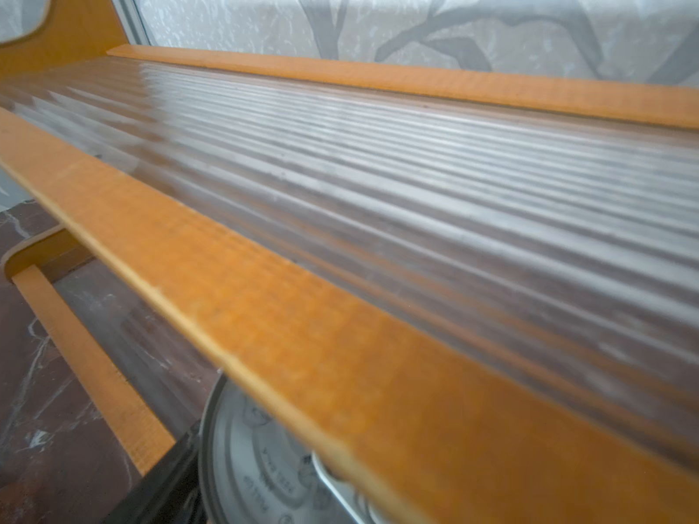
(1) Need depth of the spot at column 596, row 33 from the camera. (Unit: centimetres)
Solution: About 24.3 centimetres
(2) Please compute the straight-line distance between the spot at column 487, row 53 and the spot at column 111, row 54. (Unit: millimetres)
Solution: About 340 millimetres
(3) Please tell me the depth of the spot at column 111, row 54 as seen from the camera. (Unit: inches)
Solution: About 9.8 inches
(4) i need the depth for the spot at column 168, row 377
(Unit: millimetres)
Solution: About 204 millimetres
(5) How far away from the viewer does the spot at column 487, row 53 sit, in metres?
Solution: About 0.282 metres
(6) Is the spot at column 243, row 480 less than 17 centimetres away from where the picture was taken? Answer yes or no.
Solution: Yes
